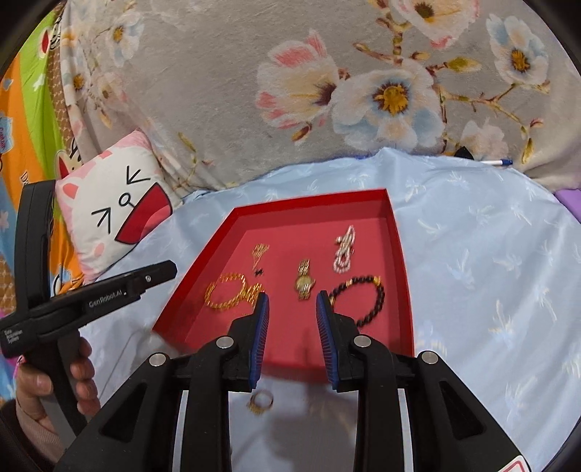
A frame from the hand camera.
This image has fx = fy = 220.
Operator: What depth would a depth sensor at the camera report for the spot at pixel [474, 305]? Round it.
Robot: I'd say 17 cm.
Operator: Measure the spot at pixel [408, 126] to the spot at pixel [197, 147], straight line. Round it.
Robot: Somewhere around 48 cm.
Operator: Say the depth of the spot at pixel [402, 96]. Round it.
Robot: 30 cm from the camera.
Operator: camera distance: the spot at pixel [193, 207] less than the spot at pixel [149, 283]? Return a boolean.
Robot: false
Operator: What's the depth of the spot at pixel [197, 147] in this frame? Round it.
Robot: Roughly 49 cm.
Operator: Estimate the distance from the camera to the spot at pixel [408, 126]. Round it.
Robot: About 35 cm.
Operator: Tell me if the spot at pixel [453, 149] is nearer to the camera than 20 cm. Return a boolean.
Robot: false
